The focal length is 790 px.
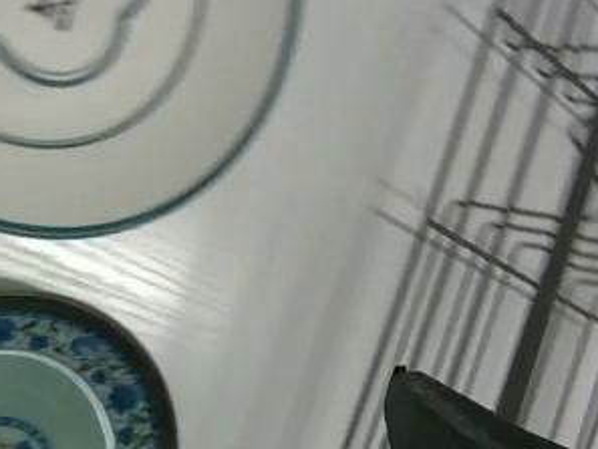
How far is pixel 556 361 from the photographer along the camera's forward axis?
0.50 meters

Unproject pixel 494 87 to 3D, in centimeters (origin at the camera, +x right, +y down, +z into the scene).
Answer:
(10.1, -7.1, 44.0)

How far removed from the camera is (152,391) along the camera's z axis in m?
0.30

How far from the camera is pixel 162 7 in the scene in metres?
0.30

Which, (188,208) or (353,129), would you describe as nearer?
(188,208)

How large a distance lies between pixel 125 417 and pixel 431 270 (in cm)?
18.9

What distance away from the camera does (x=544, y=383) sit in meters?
0.50

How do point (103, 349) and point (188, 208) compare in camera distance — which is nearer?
point (103, 349)

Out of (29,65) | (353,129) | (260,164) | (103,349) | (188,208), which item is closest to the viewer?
(29,65)

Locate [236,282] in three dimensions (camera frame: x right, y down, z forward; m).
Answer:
(-0.028, 0.026, 0.343)

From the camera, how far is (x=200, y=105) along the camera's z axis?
0.32 meters

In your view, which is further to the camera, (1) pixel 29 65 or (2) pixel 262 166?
(2) pixel 262 166

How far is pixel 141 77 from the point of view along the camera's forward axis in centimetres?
30.1

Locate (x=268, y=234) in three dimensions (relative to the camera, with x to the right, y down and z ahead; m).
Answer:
(-0.014, 0.005, 0.352)

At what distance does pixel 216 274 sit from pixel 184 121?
0.07 metres

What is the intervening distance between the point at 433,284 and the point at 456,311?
0.03 meters

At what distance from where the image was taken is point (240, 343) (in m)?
0.35

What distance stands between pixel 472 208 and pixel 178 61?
196 mm

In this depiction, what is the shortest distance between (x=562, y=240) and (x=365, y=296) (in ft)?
0.36

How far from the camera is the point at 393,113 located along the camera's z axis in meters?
0.40

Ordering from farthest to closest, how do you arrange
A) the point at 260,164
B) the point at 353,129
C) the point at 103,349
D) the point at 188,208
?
the point at 353,129
the point at 260,164
the point at 188,208
the point at 103,349

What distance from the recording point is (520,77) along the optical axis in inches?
17.86

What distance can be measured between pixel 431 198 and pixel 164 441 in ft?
0.62
